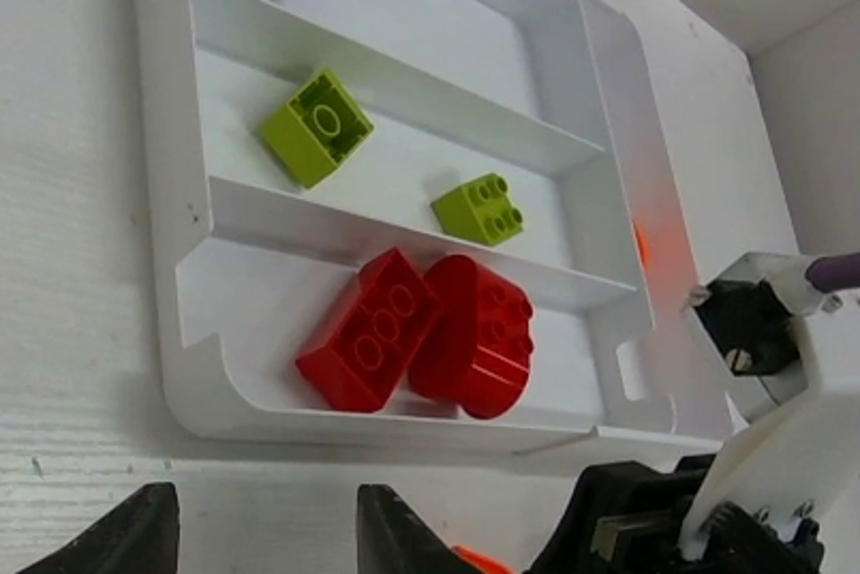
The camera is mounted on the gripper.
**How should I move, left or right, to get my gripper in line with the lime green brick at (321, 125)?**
right

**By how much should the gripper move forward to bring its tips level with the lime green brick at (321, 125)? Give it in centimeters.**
21.5

